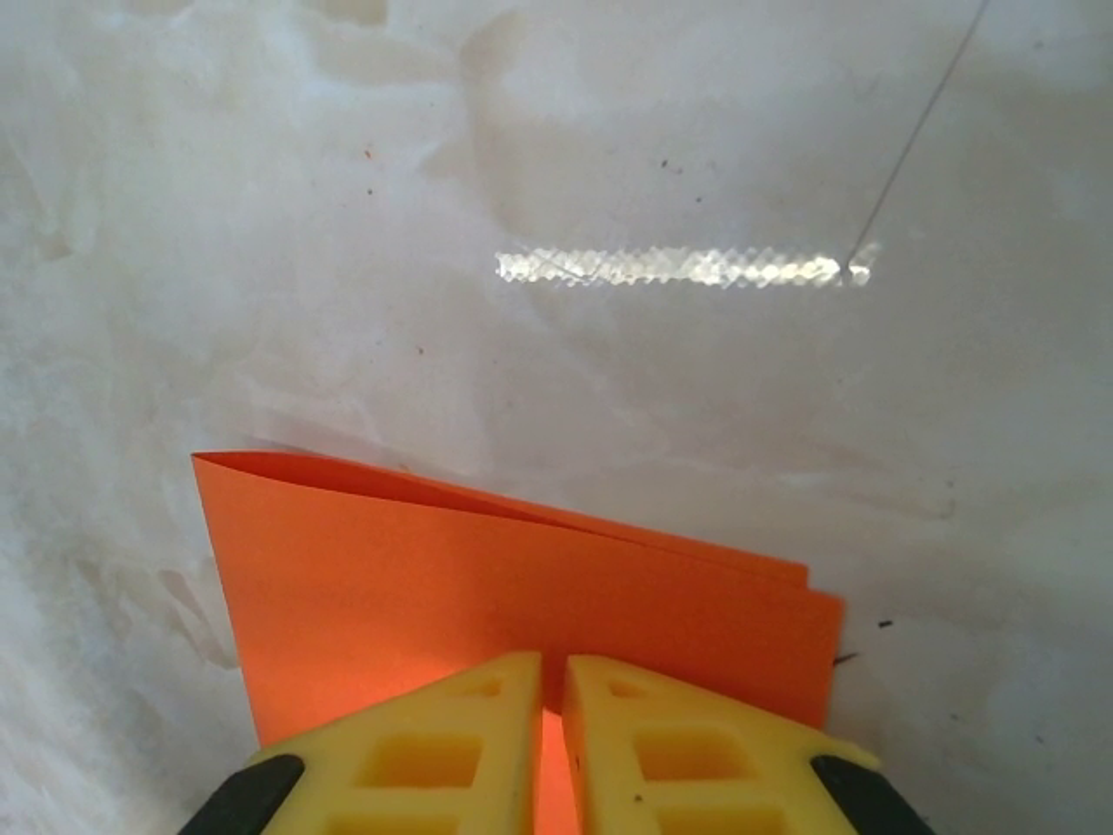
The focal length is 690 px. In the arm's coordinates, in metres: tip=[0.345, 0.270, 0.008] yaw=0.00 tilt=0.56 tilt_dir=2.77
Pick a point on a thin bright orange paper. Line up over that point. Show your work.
Thin bright orange paper: pixel (373, 581)
Where the gripper would land: (563, 681)
Error right in the image: about -0.031 m
Error up in the image: about 0.009 m
Image right, in the arm's axes = (cos(yaw), sin(yaw)) = (cos(0.00), sin(0.00)) = (1.000, 0.000)
Image up, in the arm's axes = (-sin(yaw), cos(yaw)) = (0.000, 1.000)
Move = error right * image right + error up * image up = -0.031 * (1.000, 0.000) + 0.009 * (0.000, 1.000) = (-0.031, 0.009) m
Goal = tip + move = (0.345, 0.270) + (-0.031, 0.009) = (0.314, 0.279) m
Length of the move = sqrt((-0.031)^2 + 0.009^2) = 0.032 m
Already lined up (within 0.02 m)? 0.032 >= 0.02, so no
